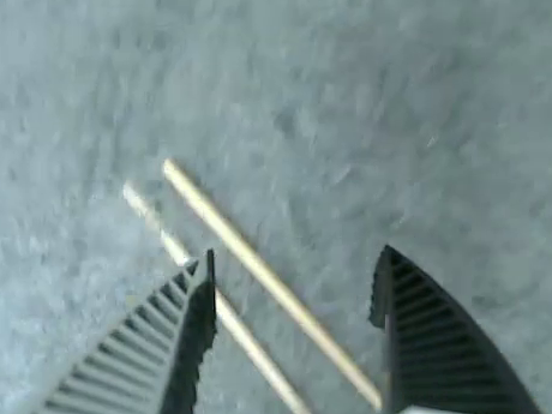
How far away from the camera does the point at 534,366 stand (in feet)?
0.91

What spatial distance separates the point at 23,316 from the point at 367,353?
0.16 meters

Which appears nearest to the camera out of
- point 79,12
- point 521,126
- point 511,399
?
point 511,399

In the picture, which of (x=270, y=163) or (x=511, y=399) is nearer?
(x=511, y=399)

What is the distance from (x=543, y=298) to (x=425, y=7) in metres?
0.15

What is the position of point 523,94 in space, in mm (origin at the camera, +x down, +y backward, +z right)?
(-52, -254, 115)

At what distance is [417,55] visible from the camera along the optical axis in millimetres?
247

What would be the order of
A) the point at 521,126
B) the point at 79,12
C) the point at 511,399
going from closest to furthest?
the point at 511,399 < the point at 79,12 < the point at 521,126

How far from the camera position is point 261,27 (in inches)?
9.42

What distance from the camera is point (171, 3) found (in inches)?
9.25

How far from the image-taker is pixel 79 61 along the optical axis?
0.23 meters

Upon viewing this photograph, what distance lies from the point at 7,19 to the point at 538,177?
9.90 inches

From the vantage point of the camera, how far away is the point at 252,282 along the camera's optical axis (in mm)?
257

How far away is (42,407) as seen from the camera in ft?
0.28

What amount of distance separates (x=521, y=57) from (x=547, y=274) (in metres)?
0.10

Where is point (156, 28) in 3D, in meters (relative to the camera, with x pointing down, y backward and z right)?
(-0.079, -0.236, -0.053)

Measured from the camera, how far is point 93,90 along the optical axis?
23.7 centimetres

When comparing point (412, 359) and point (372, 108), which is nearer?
point (412, 359)

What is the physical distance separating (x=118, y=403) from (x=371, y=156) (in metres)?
0.19

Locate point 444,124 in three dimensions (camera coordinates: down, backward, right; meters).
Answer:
(-0.038, -0.253, 0.078)

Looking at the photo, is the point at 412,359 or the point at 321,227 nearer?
the point at 412,359

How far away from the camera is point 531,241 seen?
26.5 cm

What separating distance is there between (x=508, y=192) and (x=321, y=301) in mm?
102
